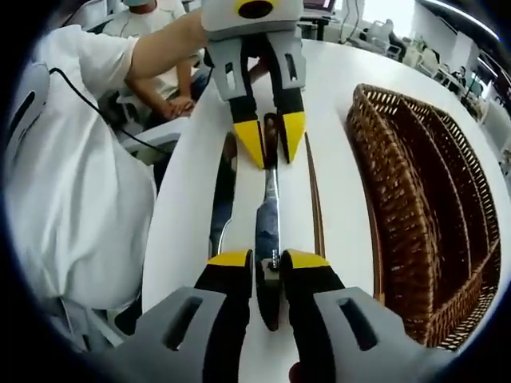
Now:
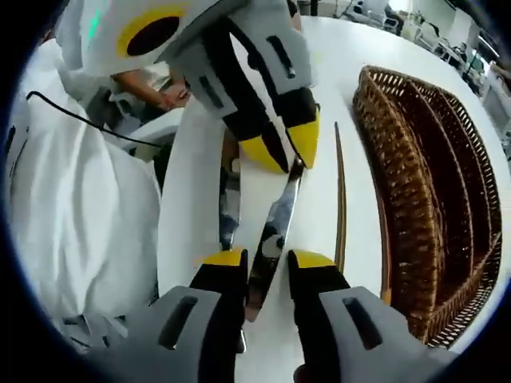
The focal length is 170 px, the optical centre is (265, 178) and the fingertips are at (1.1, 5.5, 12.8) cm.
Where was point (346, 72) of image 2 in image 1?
[343, 92]
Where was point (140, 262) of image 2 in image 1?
[127, 260]
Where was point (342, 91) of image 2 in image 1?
[337, 109]
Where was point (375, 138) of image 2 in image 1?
[366, 149]
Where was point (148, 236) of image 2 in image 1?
[137, 235]
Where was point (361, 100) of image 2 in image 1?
[354, 116]
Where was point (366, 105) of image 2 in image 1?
[358, 120]
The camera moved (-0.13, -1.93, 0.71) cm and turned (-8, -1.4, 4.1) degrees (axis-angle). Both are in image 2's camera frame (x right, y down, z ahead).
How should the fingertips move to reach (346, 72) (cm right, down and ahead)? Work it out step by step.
In image 1: (343, 92)
Lens distortion: too large to triangulate
Depth ≈ 20.4 cm
Right of the camera ≈ 12.7 cm
Down from the camera ≈ -16.6 cm
Offset = (right, down, depth) - fingertips = (12.7, -16.6, 20.4) - (1.1, 5.5, 12.8) = (11.6, -22.1, 7.6) cm
Between the fingers? no
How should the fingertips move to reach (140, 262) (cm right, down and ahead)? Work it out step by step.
In image 1: (127, 260)
Lens distortion: too large to triangulate
Depth ≈ 18.7 cm
Right of the camera ≈ -19.5 cm
Down from the camera ≈ 13.1 cm
Offset = (right, down, depth) - fingertips = (-19.5, 13.1, 18.7) - (1.1, 5.5, 12.8) = (-20.6, 7.6, 5.9) cm
Between the fingers? no
